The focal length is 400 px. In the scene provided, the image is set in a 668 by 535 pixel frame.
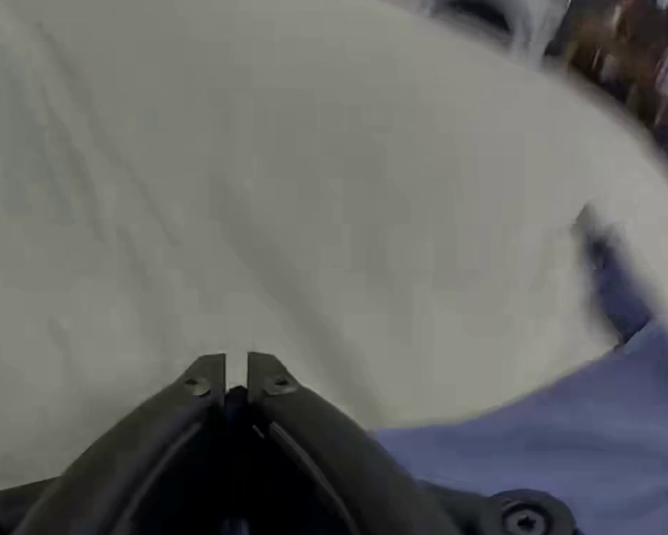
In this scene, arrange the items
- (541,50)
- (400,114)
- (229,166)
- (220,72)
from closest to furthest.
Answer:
(229,166) < (220,72) < (400,114) < (541,50)

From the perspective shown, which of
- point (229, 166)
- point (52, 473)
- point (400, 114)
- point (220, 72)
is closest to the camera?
point (52, 473)

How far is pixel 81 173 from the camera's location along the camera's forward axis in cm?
18.9

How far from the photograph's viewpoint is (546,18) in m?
1.122

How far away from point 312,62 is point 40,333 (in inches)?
14.72

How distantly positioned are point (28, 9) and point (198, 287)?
1.119ft

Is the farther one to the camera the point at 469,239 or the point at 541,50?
the point at 541,50

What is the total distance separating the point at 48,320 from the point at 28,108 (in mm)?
154

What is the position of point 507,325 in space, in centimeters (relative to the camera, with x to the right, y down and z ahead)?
(12.2, 4.4, 27.3)

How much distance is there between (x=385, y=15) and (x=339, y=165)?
0.611 m

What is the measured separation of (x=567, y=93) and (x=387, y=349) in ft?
3.778

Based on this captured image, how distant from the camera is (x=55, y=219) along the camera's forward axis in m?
0.168

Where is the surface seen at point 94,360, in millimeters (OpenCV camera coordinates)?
(-96, 43, 147)

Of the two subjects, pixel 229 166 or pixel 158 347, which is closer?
pixel 158 347

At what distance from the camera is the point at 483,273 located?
294mm

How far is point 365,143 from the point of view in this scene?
0.330 meters

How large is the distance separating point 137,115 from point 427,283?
221 millimetres

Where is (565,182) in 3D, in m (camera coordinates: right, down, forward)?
(0.320, -0.096, 0.498)

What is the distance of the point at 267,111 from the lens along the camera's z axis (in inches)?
11.71

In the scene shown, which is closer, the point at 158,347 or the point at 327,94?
the point at 158,347

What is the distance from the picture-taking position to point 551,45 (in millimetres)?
1213

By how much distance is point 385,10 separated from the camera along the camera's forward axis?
2.467 feet

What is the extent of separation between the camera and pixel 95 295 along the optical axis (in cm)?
16.1
